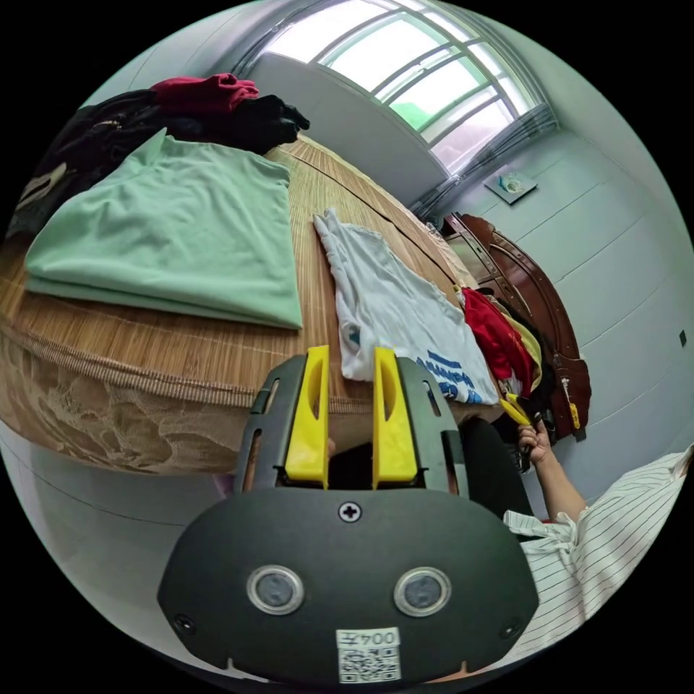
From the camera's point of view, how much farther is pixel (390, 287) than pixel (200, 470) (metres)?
0.247

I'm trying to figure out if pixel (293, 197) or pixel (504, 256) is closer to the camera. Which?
pixel (293, 197)

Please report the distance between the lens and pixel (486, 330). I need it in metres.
0.840

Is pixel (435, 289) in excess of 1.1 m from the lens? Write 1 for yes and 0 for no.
0

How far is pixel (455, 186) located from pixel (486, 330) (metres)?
2.657

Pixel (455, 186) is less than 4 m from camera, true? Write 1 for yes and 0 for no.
1

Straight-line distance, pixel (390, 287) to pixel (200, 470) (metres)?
0.450

